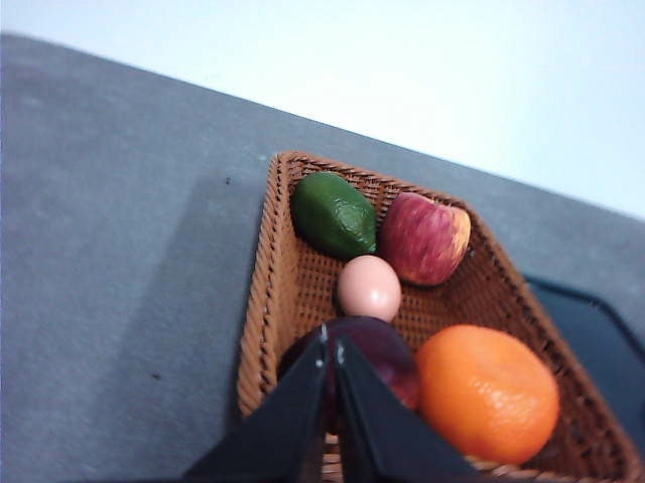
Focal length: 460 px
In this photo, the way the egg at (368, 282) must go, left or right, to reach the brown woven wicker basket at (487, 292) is right.
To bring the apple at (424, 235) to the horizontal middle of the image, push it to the left.
